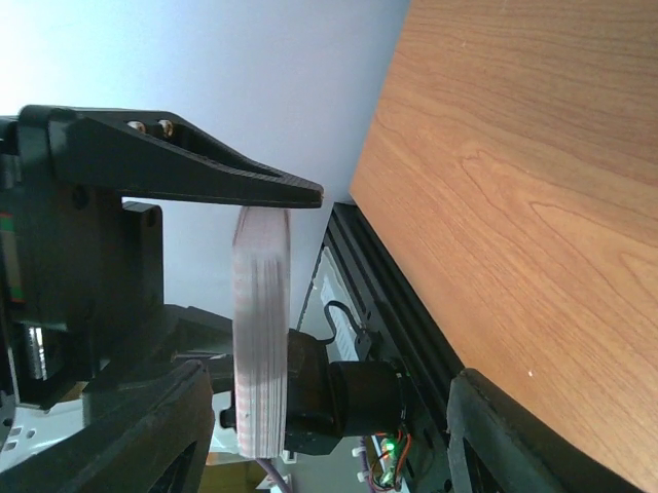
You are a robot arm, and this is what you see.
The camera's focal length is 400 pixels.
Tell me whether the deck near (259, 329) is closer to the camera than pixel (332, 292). yep
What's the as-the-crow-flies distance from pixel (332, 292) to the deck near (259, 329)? ~0.457 m
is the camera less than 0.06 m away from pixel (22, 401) nope
